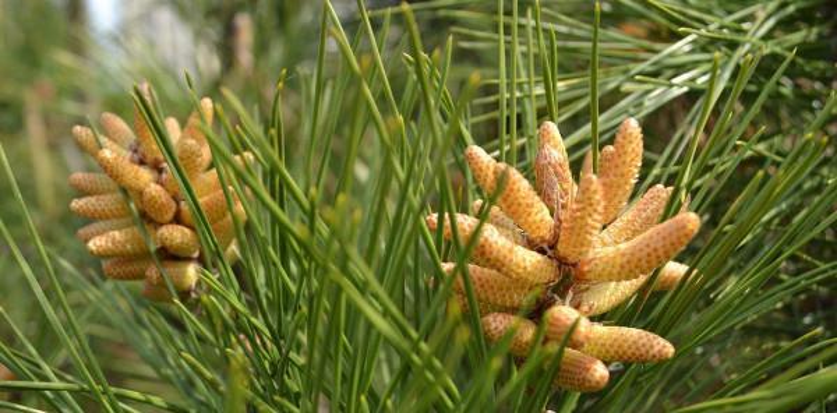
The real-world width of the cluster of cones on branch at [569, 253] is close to 5 cm.
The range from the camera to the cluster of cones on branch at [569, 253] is 27 cm.
